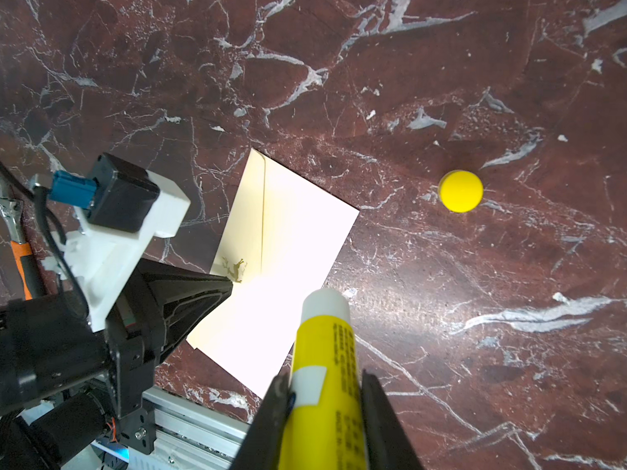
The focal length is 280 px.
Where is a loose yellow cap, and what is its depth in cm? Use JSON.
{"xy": [461, 191], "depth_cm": 18.2}
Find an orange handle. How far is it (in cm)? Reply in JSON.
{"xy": [23, 253], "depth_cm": 39.1}
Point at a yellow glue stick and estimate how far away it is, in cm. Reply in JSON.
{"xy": [325, 363], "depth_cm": 9.3}
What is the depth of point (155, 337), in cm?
18.3
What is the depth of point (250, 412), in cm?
31.3
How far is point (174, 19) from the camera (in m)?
0.26
